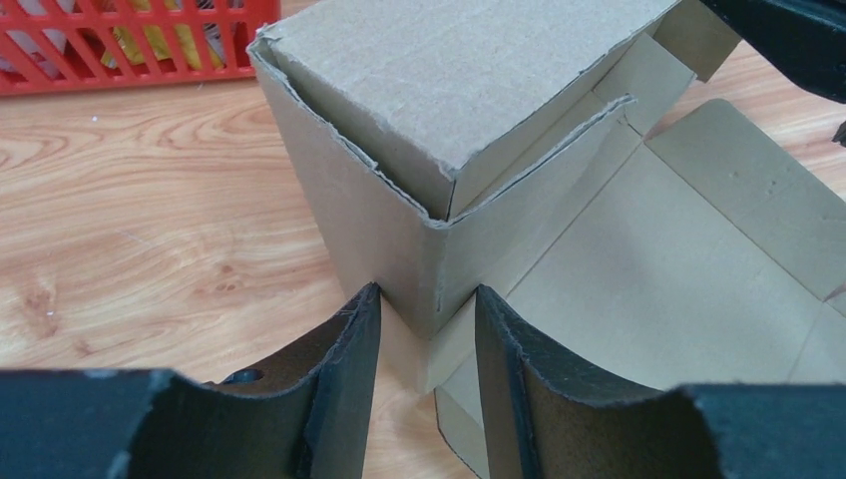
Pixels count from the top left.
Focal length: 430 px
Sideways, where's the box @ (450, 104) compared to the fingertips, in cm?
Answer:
0.6 centimeters right
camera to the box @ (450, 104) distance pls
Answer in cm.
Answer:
approx. 9.1 centimeters
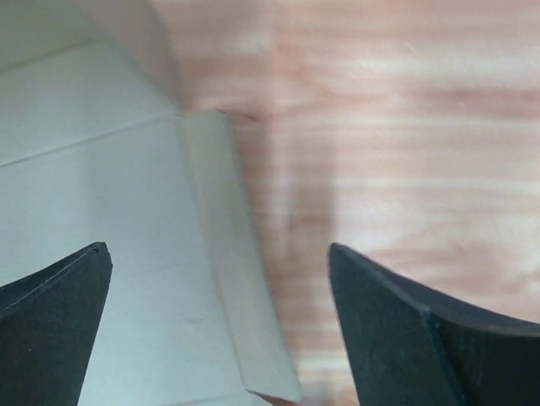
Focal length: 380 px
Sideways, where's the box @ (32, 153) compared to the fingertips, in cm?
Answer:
11.9 centimeters left
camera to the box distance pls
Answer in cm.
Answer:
approx. 24.6 centimeters
